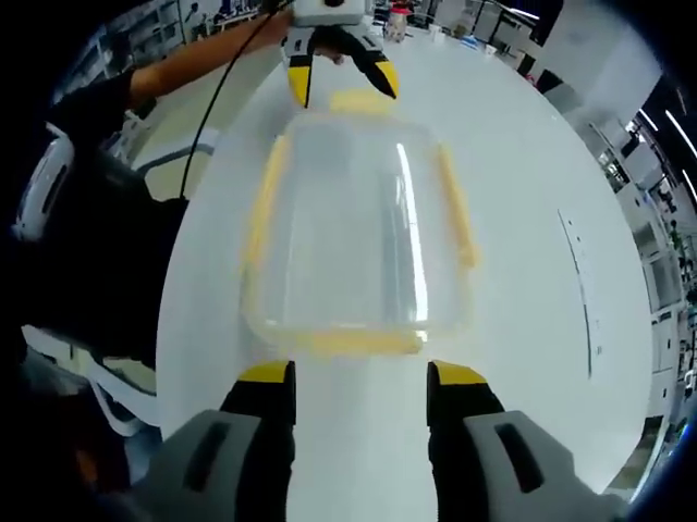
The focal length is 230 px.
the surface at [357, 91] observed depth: 13.4 in.
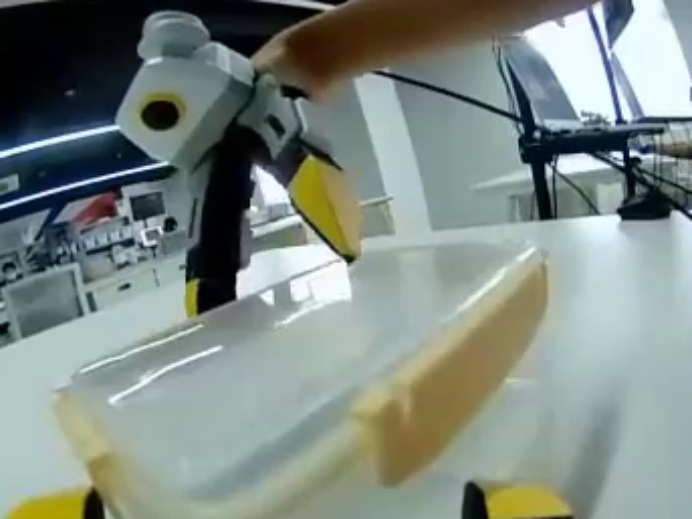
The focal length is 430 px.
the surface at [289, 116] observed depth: 8.6 in.
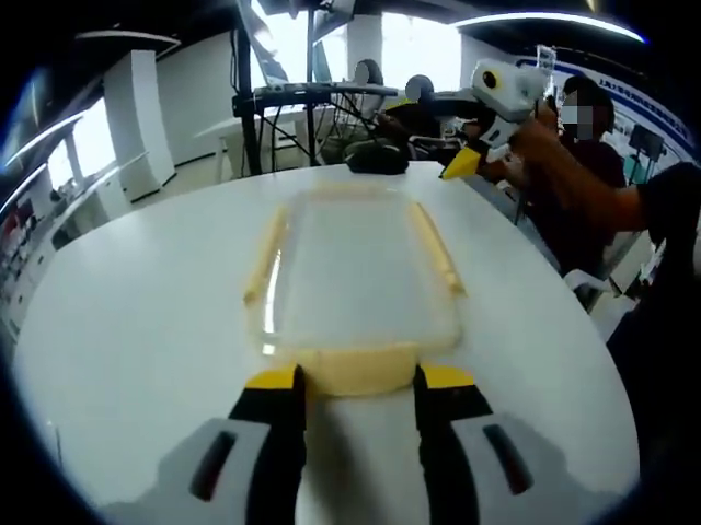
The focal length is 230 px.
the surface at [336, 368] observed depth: 4.4 in.
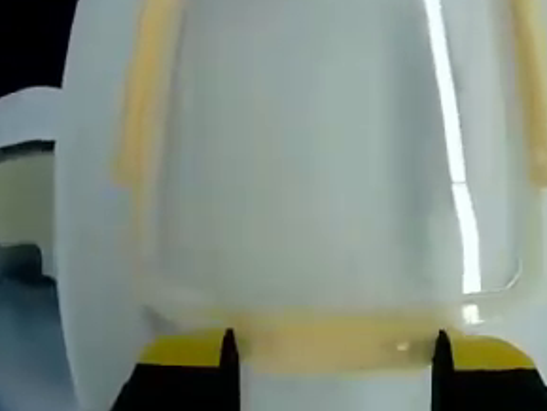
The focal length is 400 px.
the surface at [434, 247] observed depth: 6.8 in.
